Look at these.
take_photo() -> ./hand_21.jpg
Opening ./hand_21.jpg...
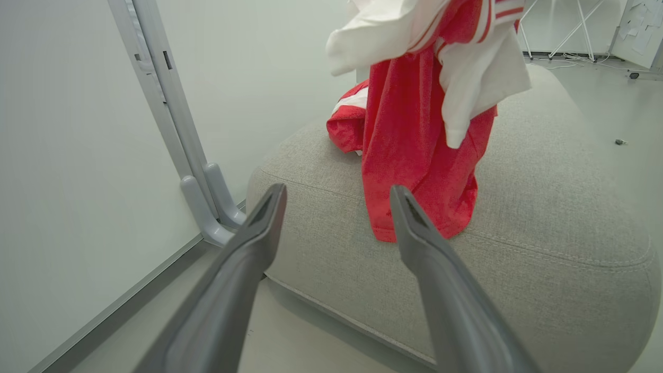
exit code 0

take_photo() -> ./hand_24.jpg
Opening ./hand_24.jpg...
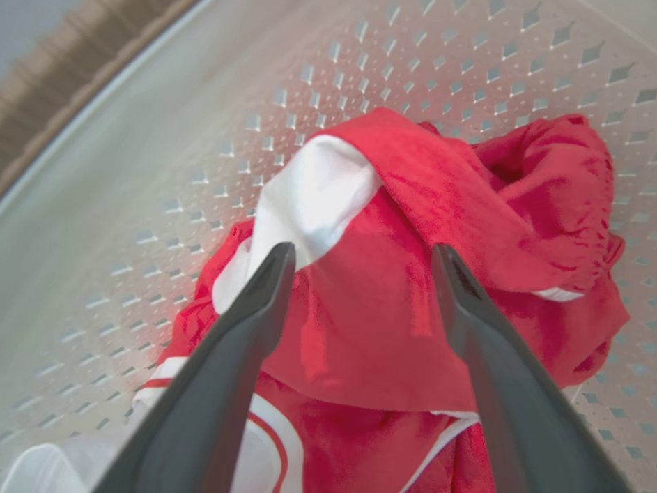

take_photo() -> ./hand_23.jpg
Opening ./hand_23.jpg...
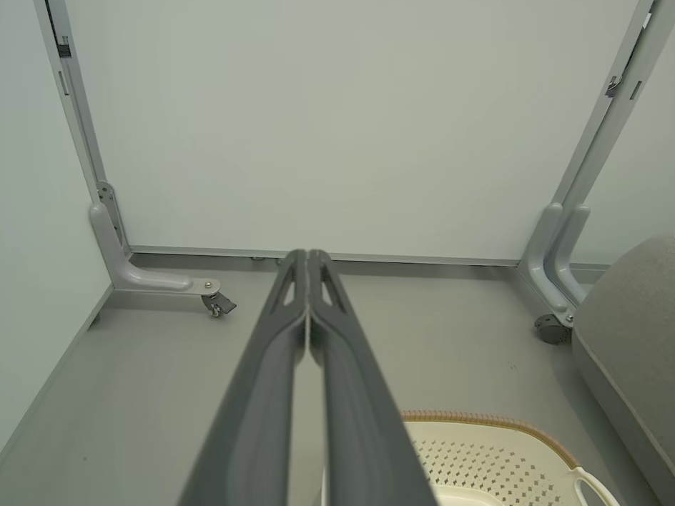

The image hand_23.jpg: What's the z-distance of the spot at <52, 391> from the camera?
The camera is 54.4 cm from the spot at <52, 391>.

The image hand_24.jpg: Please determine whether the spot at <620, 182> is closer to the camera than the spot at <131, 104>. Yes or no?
yes

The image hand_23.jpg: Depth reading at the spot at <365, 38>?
Maybe 57.8 cm.

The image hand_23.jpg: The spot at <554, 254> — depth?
It's about 87.4 cm away.

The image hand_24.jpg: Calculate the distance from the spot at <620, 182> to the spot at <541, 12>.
Approximately 8.5 cm.

